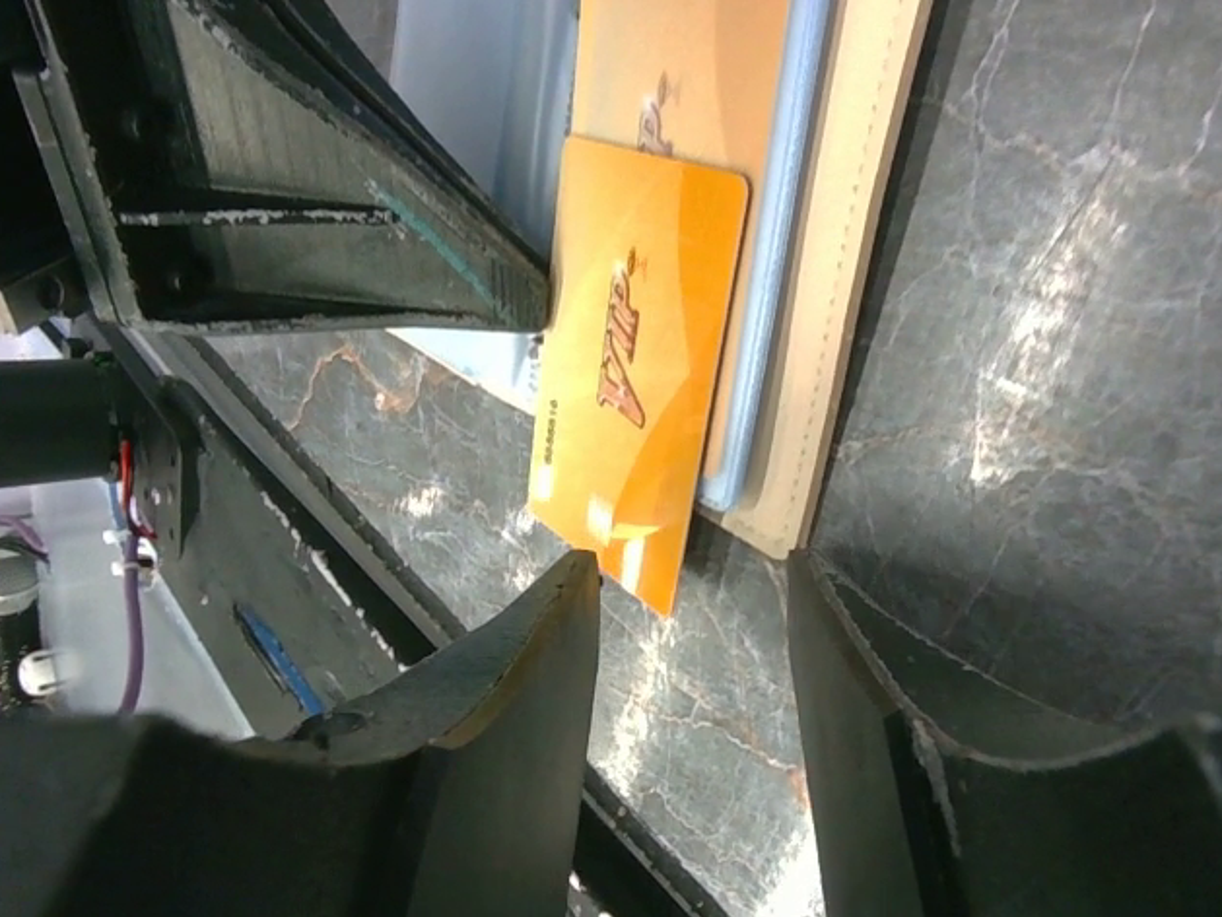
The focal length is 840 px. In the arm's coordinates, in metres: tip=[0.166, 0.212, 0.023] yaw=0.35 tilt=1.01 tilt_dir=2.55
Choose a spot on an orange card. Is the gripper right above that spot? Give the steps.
Orange card: at (640, 389)
Going straight down, the gripper lands at: (745, 552)
Offset right in the image ≈ -0.021 m
Offset up in the image ≈ 0.031 m
Image right, in the arm's axes = (cos(yaw), sin(yaw)) = (cos(0.35), sin(0.35)) = (0.939, 0.343)
Image up, in the arm's axes = (-sin(yaw), cos(yaw)) = (-0.343, 0.939)
Move = offset right * image right + offset up * image up = -0.021 * (0.939, 0.343) + 0.031 * (-0.343, 0.939) = (-0.030, 0.022) m
Goal = tip + move = (0.166, 0.212) + (-0.030, 0.022) = (0.136, 0.234) m
Length of the move = sqrt((-0.030)^2 + 0.022^2) = 0.037 m
Lined up (within 0.02 m)? 0.037 >= 0.02, so no
